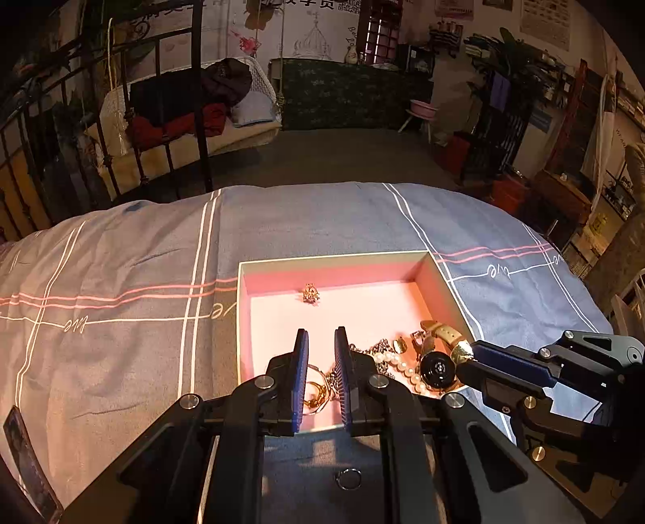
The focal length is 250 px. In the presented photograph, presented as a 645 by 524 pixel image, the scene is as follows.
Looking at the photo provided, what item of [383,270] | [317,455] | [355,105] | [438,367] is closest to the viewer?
[317,455]

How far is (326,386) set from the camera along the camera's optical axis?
7.80 inches

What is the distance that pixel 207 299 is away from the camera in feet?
0.841

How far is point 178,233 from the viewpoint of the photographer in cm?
31.2

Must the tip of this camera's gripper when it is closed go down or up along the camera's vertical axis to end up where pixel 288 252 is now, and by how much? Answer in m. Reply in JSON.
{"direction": "up", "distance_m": 0.058}

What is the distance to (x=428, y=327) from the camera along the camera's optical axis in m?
0.202

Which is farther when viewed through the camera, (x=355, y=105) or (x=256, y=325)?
(x=355, y=105)

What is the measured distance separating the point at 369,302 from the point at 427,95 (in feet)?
10.579

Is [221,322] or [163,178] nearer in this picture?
[221,322]

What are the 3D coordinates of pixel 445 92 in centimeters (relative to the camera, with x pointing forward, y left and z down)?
(212.6, -149.6, -217.1)

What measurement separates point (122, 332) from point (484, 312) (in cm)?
43.7

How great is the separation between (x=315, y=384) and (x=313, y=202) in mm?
278

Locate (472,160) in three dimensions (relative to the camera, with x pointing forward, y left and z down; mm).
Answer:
(1588, -1223, -906)

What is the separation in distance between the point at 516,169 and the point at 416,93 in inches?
56.85

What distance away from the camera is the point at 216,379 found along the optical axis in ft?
0.637

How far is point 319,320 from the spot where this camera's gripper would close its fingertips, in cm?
11.2

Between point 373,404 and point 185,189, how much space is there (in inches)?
60.09

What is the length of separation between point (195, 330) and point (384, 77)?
285.9 cm

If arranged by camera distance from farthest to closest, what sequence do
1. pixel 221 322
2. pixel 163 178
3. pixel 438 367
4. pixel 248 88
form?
pixel 248 88 → pixel 163 178 → pixel 221 322 → pixel 438 367

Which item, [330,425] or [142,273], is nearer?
[330,425]

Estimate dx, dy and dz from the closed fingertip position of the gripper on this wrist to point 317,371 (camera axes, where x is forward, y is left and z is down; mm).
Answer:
(76, 4, 53)

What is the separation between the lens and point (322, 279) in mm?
255

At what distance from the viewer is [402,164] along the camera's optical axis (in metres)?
1.780

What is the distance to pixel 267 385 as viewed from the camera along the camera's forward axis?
0.078 m

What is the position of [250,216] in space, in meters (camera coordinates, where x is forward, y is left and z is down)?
(0.342, 0.104, -0.080)

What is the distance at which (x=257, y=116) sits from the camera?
3.739 feet

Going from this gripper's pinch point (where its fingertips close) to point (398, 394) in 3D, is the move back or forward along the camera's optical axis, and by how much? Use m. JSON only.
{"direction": "back", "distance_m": 0.059}
